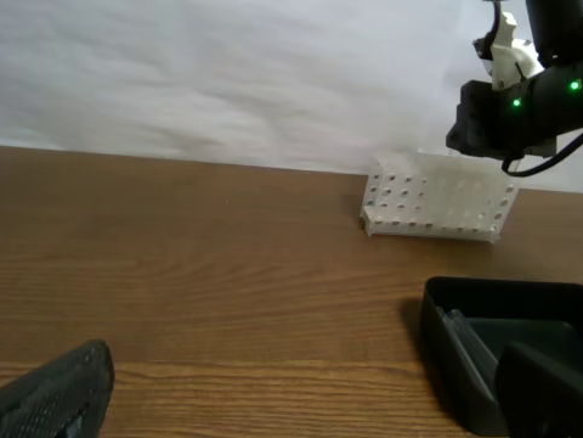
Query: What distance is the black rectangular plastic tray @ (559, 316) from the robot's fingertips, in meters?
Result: approx. 0.391 m
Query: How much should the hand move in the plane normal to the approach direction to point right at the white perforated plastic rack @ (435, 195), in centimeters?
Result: 15.1 cm right; 11.0 cm down
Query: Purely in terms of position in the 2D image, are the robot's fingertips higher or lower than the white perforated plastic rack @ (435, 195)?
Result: lower
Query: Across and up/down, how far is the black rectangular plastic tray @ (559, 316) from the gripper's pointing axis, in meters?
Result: 0.248 m right; 0.183 m down
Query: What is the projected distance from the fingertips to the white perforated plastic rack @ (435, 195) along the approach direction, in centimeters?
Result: approx. 37.4 cm
